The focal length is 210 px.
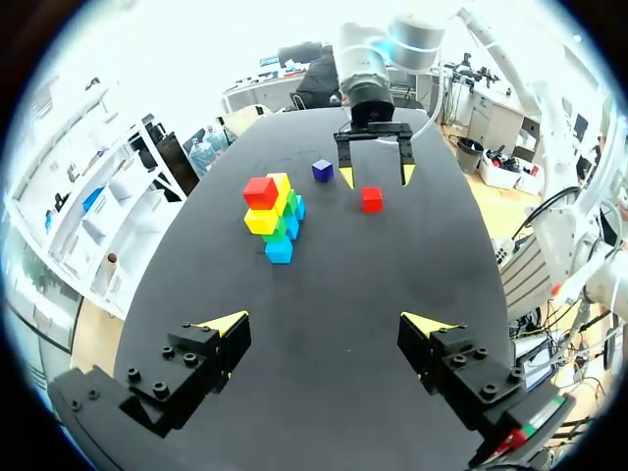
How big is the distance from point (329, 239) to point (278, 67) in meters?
3.077

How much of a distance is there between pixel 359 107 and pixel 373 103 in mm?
22

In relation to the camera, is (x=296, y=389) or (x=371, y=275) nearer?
(x=296, y=389)

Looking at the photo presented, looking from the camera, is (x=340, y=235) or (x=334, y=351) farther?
(x=340, y=235)

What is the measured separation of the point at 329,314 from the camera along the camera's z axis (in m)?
0.249

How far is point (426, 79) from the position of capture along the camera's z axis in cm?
177.1

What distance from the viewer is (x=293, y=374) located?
207mm

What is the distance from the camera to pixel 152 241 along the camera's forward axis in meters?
1.245

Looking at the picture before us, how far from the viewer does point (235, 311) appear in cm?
26.6

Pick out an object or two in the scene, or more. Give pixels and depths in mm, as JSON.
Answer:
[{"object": "purple cube", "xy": [322, 170], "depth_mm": 385}]

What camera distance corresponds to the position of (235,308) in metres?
0.268

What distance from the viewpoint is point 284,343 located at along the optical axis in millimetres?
232

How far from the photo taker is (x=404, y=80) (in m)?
1.802

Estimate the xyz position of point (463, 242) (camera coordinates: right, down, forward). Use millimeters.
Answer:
(227, 4, 279)

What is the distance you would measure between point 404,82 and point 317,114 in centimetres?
209.6

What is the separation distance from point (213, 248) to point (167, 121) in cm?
225.5

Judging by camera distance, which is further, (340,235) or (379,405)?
(340,235)

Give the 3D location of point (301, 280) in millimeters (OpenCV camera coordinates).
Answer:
(-30, 56, 284)
